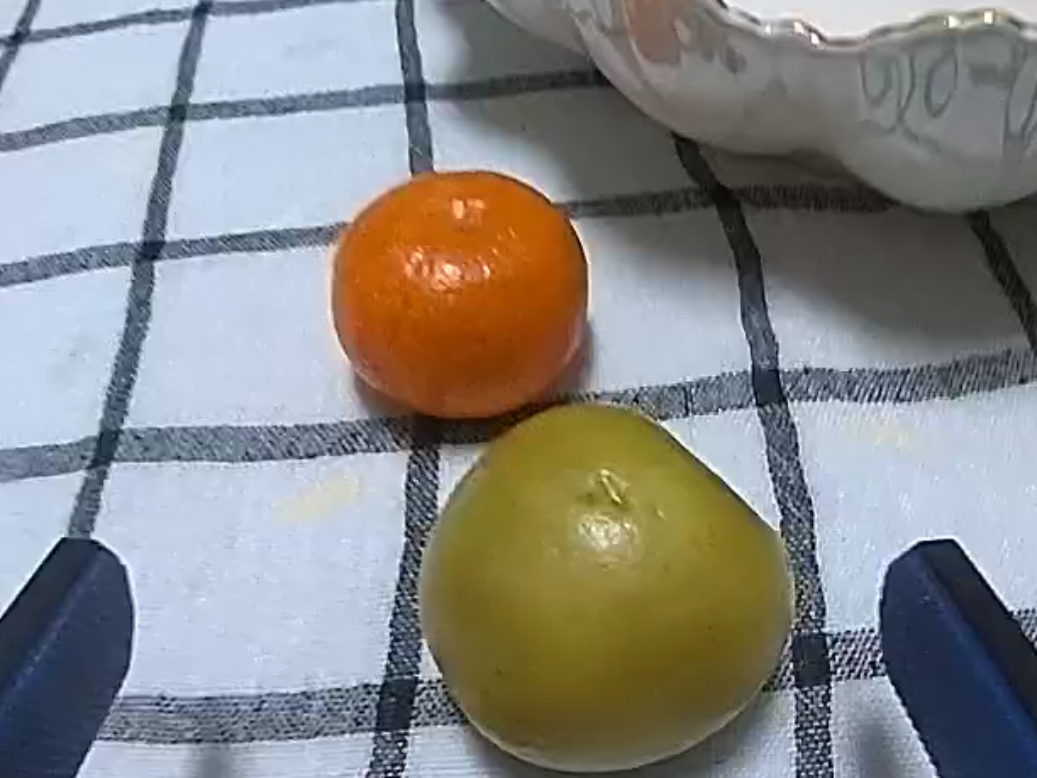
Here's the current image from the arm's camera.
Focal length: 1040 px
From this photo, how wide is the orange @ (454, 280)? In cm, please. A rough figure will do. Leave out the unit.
4

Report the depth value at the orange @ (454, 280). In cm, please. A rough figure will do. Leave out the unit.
17

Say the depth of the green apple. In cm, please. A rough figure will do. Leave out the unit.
11

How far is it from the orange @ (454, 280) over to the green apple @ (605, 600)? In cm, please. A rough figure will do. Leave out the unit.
7

